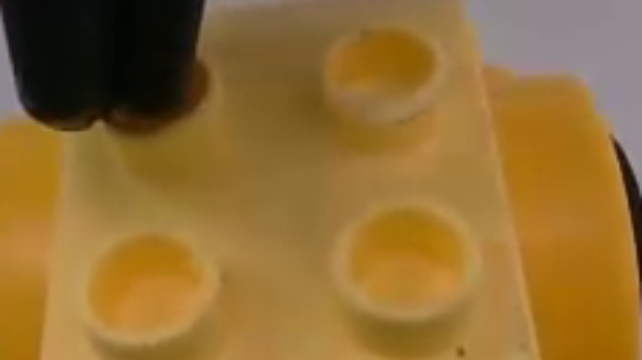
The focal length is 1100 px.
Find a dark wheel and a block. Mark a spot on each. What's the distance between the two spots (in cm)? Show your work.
Dark wheel: pixel (635, 193), depth: about 9.8 cm
Block: pixel (286, 333), depth: about 7.2 cm
Offset across the image: about 3.1 cm
Depth offset = 9.8 - 7.2 = 2.6 cm
Total distance = sqrt(offset across the image^2 + depth offset^2) = sqrt(3.1^2 + 2.6^2) = 4.0 cm
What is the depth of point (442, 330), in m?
0.071
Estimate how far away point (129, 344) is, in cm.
6.9
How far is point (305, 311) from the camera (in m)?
0.073
